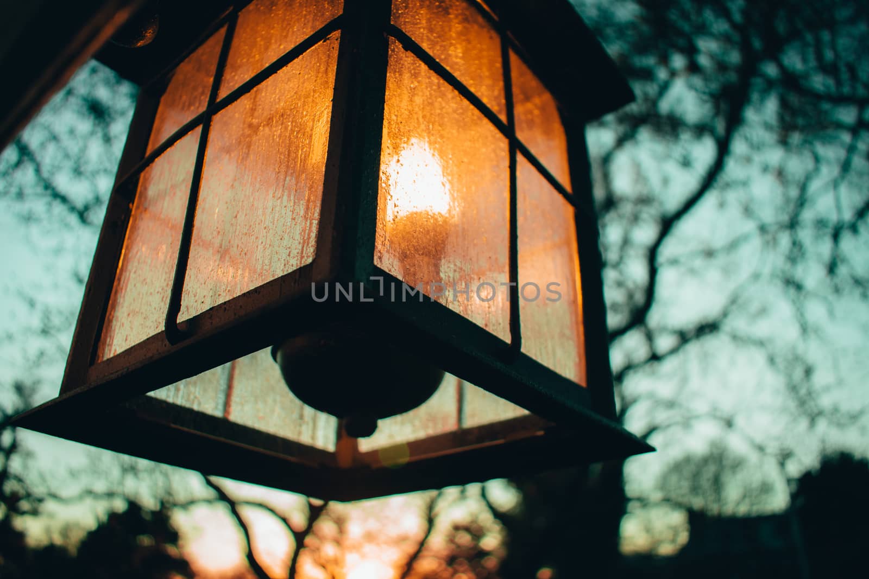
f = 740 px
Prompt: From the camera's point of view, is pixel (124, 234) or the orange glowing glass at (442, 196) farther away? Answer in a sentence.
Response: Pixel (124, 234) is the farther one.

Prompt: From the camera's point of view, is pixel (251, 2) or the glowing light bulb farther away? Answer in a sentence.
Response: Pixel (251, 2) is the farther one.

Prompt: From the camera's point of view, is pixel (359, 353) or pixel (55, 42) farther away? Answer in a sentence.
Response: Pixel (359, 353) is the farther one.

